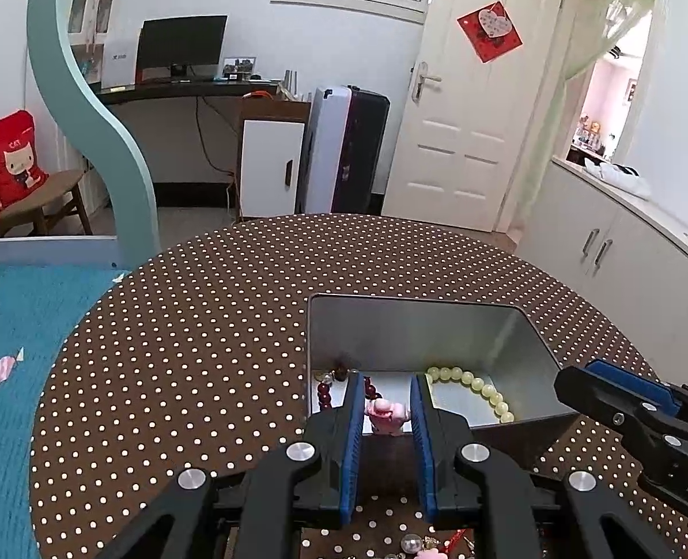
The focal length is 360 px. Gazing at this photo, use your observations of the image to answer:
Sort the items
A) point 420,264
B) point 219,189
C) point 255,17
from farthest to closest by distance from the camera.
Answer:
point 219,189 → point 255,17 → point 420,264

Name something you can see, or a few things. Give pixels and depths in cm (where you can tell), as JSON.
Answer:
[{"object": "dark red bead bracelet", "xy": [324, 395]}, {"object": "brown dotted tablecloth", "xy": [184, 357], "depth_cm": 23.5}, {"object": "silver metal tin", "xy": [501, 340], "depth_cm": 23.4}, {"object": "pale green bead bracelet", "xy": [478, 386]}, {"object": "small pink charm", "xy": [384, 416]}]

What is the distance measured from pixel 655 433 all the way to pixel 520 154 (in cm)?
245.6

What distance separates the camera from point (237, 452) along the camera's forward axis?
182 mm

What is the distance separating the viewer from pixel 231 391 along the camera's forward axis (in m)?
0.220

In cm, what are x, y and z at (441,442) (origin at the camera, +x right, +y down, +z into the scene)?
(2.3, 4.0, 7.7)

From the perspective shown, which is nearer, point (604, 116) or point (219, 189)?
point (219, 189)

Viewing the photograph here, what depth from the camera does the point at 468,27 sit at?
1.603 metres

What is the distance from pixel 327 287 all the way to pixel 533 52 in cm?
231.3

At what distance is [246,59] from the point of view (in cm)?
163.5

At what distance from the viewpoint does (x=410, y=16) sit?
1.670 m

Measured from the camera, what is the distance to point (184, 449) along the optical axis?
17.6cm

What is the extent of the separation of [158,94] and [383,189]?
1.505 m

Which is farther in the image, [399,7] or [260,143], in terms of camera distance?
[399,7]

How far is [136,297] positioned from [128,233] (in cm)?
50.8

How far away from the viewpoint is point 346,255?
0.387 m

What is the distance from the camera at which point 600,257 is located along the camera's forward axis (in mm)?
909

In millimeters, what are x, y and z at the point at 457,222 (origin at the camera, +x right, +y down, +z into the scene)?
(783, -406, 2349)
